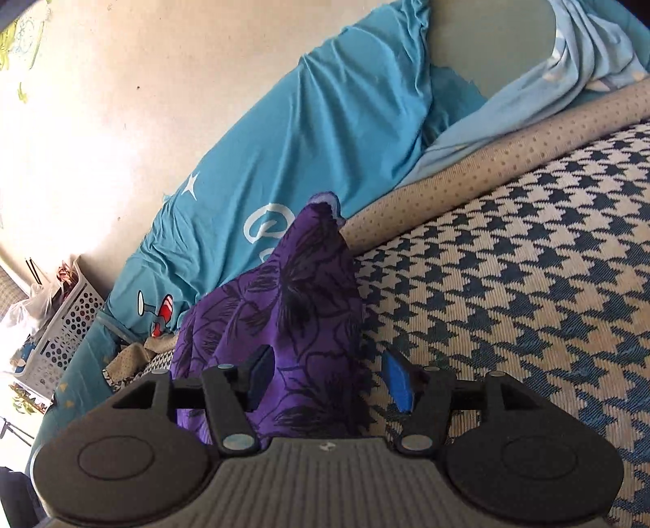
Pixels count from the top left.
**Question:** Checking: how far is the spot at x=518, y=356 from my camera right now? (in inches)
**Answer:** Depth: 4.7 inches.

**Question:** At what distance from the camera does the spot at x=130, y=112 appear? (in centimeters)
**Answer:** 35.8 centimeters, roughly.

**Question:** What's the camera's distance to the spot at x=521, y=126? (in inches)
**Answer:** Looks like 6.8 inches.

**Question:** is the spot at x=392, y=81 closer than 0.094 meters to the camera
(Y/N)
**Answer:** N.

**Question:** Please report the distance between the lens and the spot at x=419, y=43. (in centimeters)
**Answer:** Looks like 17.5 centimeters.

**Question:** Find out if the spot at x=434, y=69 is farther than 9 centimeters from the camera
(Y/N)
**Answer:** Y.

